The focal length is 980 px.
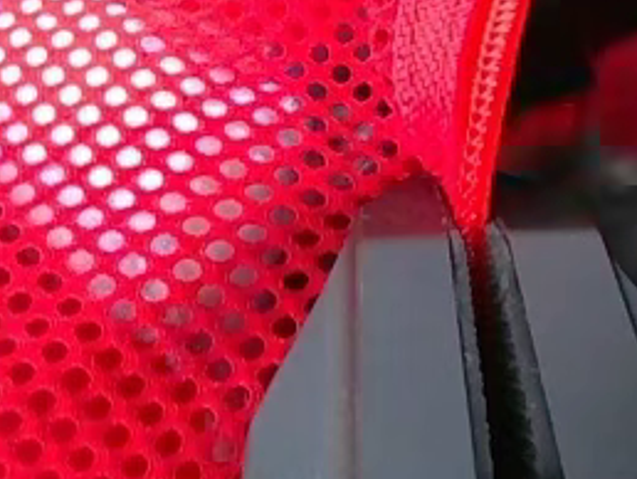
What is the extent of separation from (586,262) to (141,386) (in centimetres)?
5.5

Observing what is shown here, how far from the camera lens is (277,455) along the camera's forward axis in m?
0.068

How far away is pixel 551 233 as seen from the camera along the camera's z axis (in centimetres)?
7.9

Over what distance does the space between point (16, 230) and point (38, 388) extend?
0.064 ft

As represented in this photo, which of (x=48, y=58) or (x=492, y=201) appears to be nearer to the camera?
(x=492, y=201)

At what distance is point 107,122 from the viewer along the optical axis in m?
0.120

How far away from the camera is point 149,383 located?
0.110 meters

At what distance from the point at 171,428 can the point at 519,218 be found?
0.152ft

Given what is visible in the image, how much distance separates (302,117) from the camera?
0.116 metres

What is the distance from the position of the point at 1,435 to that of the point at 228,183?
0.037 metres

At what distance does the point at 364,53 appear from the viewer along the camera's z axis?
118 mm

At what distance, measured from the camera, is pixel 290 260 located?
111mm

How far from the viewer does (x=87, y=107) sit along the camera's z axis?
122 millimetres

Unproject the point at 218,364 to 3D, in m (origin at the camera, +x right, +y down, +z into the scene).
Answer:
(-0.011, 0.013, 0.111)

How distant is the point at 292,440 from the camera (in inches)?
2.67

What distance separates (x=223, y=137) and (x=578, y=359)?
6.2 cm

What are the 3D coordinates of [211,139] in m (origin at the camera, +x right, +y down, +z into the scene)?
(-0.013, -0.012, 0.117)

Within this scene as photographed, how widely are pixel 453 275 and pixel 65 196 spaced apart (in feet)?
0.199

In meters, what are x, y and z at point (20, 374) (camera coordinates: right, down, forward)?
(-0.034, 0.015, 0.115)
